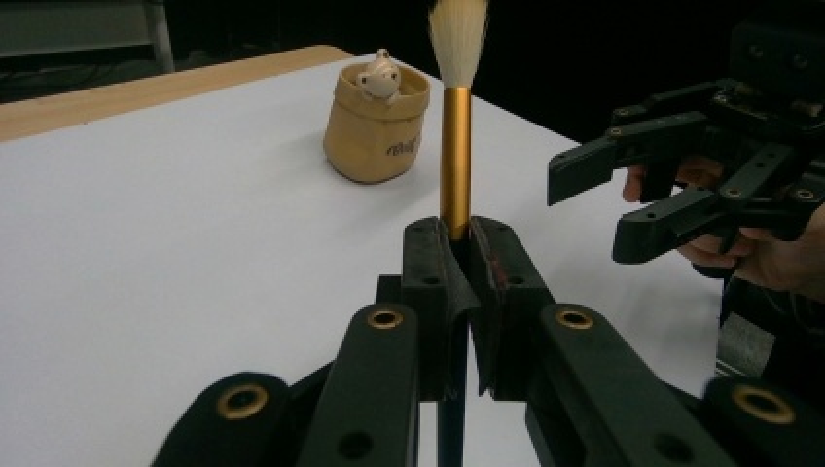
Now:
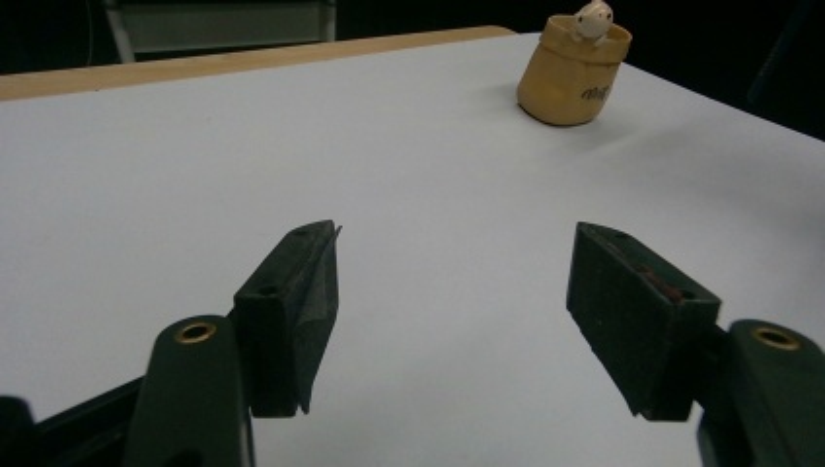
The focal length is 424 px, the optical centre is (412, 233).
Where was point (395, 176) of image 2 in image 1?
[158, 295]
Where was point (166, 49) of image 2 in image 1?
out of view
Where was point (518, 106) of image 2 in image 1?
[327, 162]
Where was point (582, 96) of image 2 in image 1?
[387, 153]
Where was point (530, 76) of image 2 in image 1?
[331, 133]
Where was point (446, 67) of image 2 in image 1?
[251, 114]
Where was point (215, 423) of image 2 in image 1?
on the gripper
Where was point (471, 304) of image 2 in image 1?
out of view
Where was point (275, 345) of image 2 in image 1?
on the gripper
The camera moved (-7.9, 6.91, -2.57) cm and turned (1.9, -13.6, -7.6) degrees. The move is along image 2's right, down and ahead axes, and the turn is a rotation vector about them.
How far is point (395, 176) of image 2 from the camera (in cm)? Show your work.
In image 1: (158, 295)
Lens distortion: small
Corrected for the turn = (158, 295) rotated by (-1.9, 13.6, 7.6) degrees = (273, 278)
Parallax in x = 273 - 395 = -122 px
Pixels from centre = 273 - 412 = -139 px
Depth = (focal length * move right - pixels from centre * move ahead) / parallax = (424 * (-7.9) - (-139) * (-2.57)) / (-122) = (-3349.6 - 357.23) / (-122) = -3706.83 / (-122) = 30.4 cm
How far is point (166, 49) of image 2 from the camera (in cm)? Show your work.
In image 1: out of view, so can't triangulate
Estimated depth: about 148.3 cm
